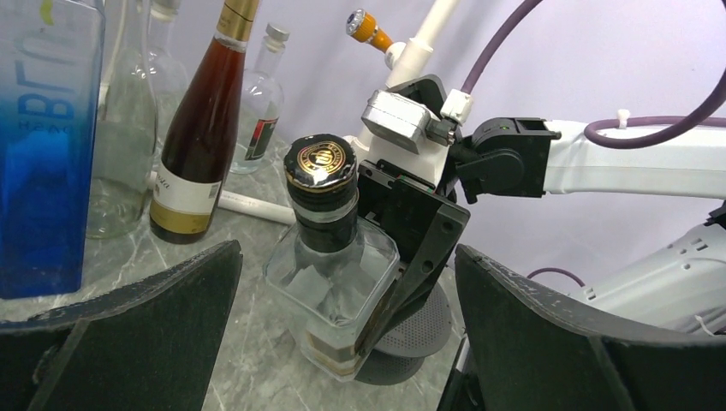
Suppose the black-and-gold cap seen at (321, 164) is centered in the frame; which way should the camera turn to center the blue bottle seen at (51, 29) instead, left or right? left
From which side should air be blown at the blue bottle seen at (51, 29) to move it toward the photo's middle, right or left? left
